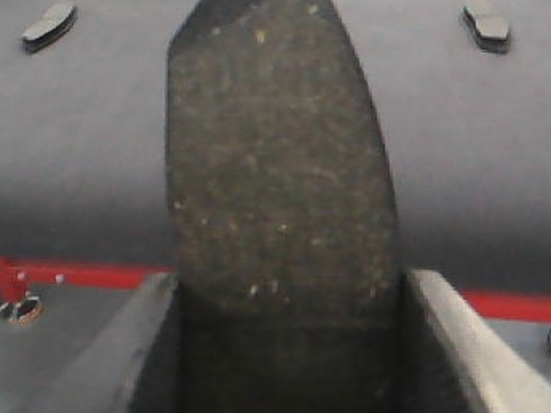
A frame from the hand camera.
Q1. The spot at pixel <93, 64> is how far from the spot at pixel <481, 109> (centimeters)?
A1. ~40.1 centimetres

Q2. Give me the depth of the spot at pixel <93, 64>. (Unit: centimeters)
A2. ~81.9 centimetres

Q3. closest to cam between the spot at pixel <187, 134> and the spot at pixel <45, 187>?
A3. the spot at pixel <187, 134>

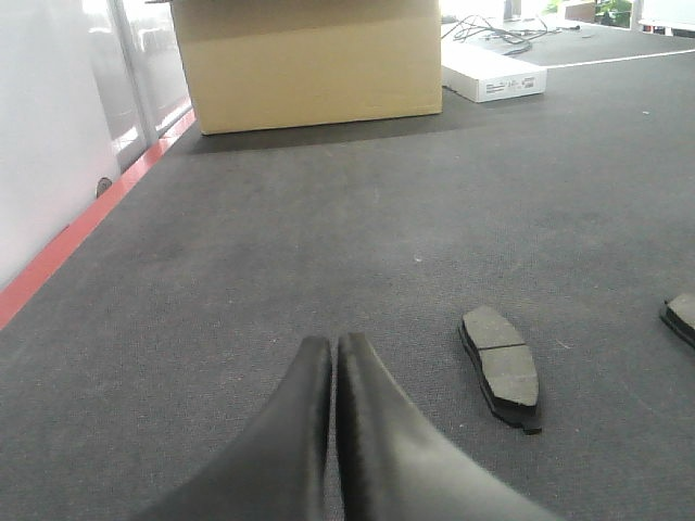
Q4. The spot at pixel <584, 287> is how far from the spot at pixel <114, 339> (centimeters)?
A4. ~38.2 centimetres

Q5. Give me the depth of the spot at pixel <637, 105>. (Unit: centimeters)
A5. ~89.8 centimetres

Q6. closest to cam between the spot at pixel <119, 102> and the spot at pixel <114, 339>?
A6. the spot at pixel <114, 339>

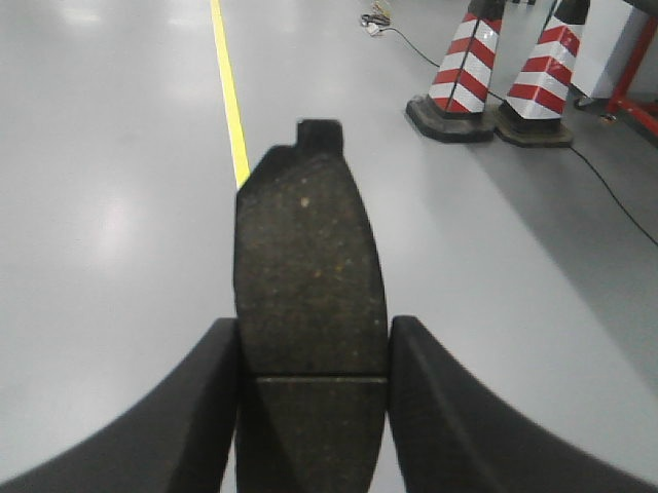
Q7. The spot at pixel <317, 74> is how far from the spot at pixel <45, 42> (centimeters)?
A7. ~140.4 centimetres

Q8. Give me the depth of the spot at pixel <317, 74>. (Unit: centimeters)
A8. ~269.6 centimetres

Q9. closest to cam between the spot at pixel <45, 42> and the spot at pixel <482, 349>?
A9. the spot at pixel <482, 349>

